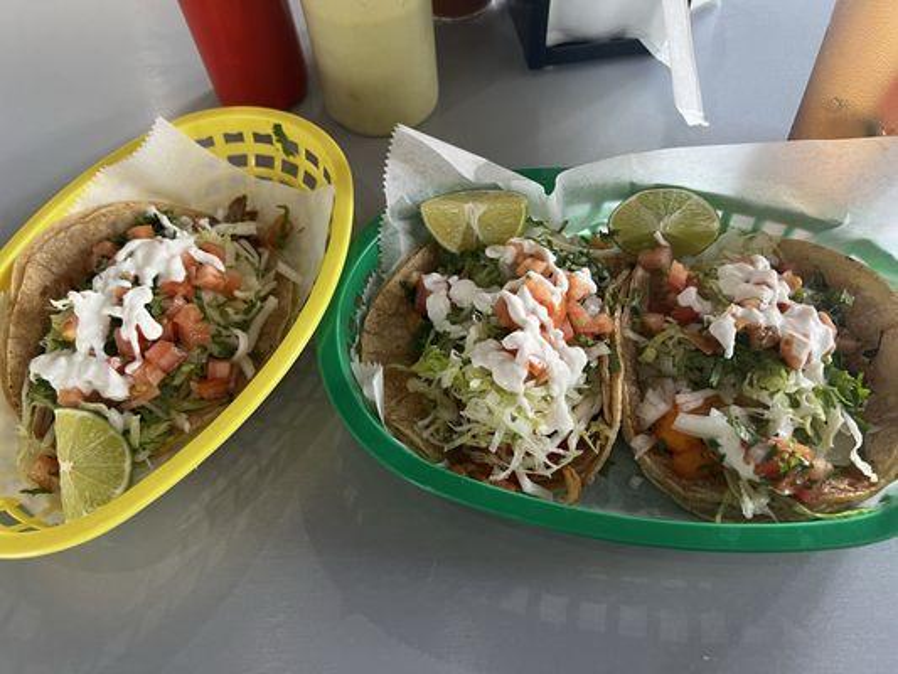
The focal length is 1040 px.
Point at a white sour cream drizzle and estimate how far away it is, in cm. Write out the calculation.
Position in the image: (128, 310)
Endpoints: (59, 390), (182, 230)
Apparent size = √((182 - 59)² + (390 - 230)²) = 202 px
Actual size ≈ 8.9 cm
Distance from the camera = focal length × actual size / apparent size = 1040 × 8.9 / 202 = 45.8 cm
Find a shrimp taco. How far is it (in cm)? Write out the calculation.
Position in the image: (504, 361)
Endpoints: (413, 256), (595, 472)
Apparent size = √((595 - 413)² + (472 - 256)²) = 282 px
Actual size ≈ 12.2 cm
Distance from the camera = focal length × actual size / apparent size = 1040 × 12.2 / 282 = 45.0 cm
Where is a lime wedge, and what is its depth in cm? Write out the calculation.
Position in the image: (90, 462)
Endpoints: (83, 410), (95, 509)
Apparent size = √((95 - 83)² + (509 - 410)²) = 100 px
Actual size ≈ 4.3 cm
Distance from the camera = focal length × actual size / apparent size = 1040 × 4.3 / 100 = 44.7 cm
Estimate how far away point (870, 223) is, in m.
0.473
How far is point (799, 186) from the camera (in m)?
0.475
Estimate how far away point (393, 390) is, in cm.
46.7
